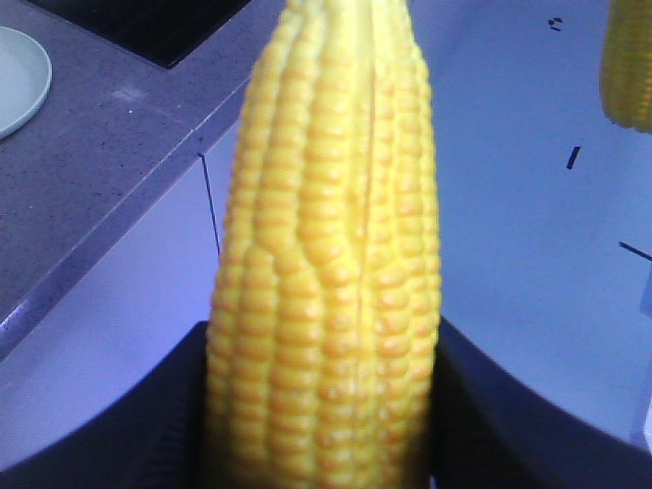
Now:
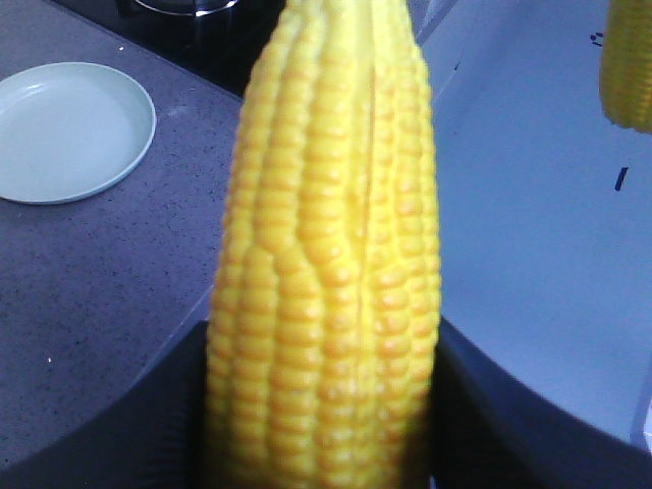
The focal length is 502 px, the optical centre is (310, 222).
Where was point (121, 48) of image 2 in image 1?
[31, 14]
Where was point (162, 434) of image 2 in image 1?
on the gripper
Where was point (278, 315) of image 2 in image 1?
moved
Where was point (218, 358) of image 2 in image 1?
on the gripper
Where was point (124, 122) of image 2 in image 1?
[25, 80]
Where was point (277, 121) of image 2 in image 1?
moved
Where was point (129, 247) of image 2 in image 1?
[19, 190]
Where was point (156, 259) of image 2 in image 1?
[43, 201]
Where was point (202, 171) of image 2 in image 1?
[97, 123]
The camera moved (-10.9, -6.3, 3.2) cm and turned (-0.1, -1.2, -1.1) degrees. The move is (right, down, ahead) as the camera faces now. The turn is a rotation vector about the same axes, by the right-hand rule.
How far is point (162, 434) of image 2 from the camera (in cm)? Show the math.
In image 1: it moves with the camera, so can't triangulate
Depth ≈ 7.3 cm
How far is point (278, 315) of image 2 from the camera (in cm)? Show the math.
In image 1: it moved, so can't triangulate
Depth ≈ 8.5 cm
